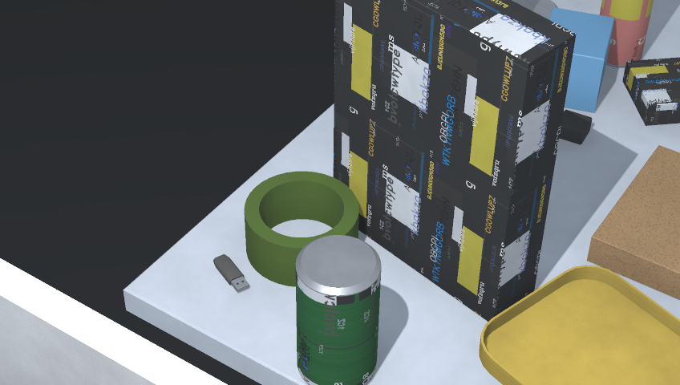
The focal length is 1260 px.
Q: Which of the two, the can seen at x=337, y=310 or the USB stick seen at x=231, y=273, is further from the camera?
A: The USB stick.
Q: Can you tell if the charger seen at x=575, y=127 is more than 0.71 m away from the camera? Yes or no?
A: Yes.
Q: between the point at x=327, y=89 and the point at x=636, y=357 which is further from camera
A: The point at x=327, y=89.
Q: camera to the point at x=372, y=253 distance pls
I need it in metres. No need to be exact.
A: Around 0.97 m.
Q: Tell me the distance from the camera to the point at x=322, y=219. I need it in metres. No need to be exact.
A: Around 1.17 m.
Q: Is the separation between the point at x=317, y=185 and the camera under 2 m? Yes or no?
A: Yes.
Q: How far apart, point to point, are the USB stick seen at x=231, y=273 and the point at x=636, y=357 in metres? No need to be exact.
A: Around 0.36 m.
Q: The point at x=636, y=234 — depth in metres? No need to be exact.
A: Around 1.12 m.
